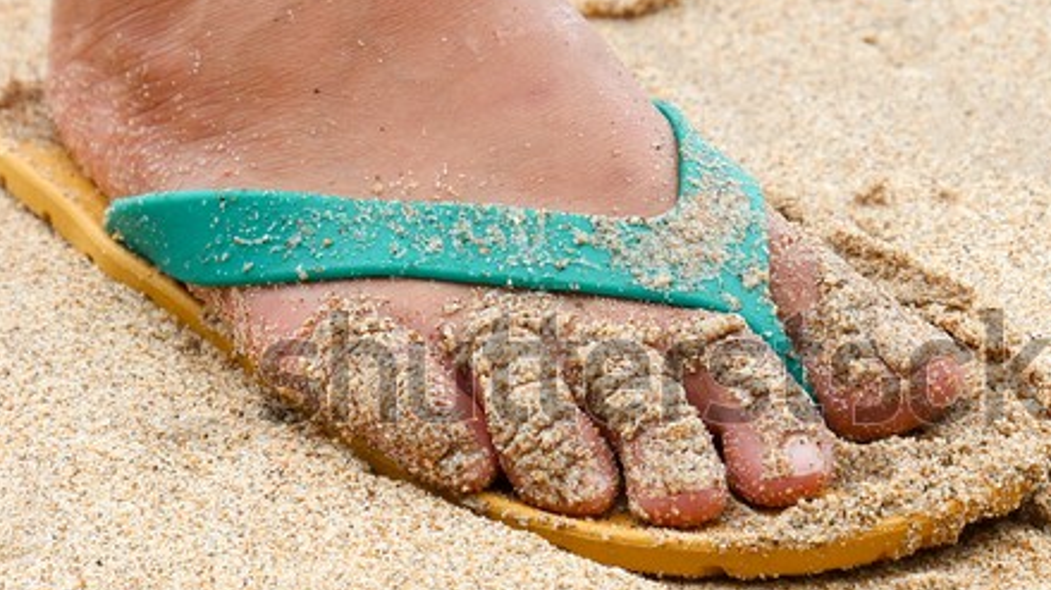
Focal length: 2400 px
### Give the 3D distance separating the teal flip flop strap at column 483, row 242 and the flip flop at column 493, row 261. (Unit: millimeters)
Around 4mm

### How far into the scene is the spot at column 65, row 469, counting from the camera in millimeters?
Around 437mm

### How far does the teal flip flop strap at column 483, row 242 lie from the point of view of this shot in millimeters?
Around 455mm

